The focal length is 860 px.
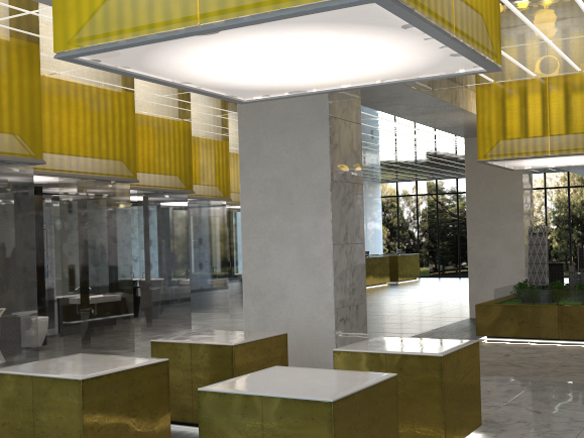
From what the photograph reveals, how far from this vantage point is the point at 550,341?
67.3 ft

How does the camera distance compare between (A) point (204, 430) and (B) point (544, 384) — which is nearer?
(A) point (204, 430)

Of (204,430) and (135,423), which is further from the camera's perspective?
(135,423)

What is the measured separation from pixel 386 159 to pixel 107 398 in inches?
1239

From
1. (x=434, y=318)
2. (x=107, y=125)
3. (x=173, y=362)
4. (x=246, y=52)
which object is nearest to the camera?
(x=246, y=52)

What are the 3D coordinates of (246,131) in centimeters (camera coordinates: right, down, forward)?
(-76, -144, 1427)

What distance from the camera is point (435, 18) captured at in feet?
23.8

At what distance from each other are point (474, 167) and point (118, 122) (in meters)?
12.0

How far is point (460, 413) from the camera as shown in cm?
1021

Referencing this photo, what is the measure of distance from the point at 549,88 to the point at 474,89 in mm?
1821

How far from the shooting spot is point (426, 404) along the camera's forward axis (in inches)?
384

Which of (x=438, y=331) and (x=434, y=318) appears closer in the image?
(x=438, y=331)

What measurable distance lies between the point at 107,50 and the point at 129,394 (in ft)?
11.8

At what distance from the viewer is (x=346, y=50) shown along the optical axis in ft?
26.3

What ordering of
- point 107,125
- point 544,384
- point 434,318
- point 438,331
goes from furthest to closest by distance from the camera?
point 434,318 > point 438,331 > point 107,125 > point 544,384

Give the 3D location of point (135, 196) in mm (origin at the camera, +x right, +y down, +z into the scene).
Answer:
(-4843, -708, 26298)

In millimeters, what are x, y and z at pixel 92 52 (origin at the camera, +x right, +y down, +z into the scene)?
(-1741, -1454, 7406)

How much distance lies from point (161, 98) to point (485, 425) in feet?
38.7

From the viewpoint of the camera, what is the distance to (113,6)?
285 inches

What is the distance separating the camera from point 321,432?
702cm

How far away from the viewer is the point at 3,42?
44.5ft

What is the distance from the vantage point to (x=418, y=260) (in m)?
51.4

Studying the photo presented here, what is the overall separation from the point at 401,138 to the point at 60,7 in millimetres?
24211
